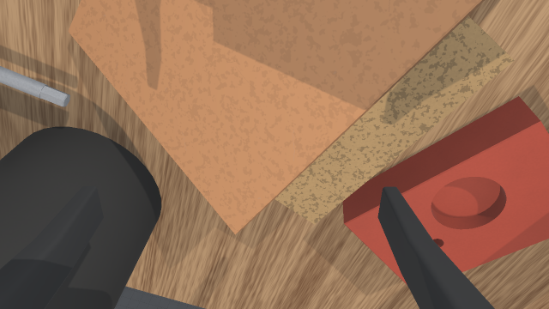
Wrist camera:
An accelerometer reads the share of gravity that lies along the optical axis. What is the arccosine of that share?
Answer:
~35°.
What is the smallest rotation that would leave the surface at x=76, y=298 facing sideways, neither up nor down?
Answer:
~0°.
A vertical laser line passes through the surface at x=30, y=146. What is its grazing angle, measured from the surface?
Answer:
~0°.
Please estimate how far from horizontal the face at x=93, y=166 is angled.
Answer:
~90°.
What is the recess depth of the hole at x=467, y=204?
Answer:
~7 millimeters.
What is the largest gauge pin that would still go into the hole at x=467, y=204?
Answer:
~30 millimeters.
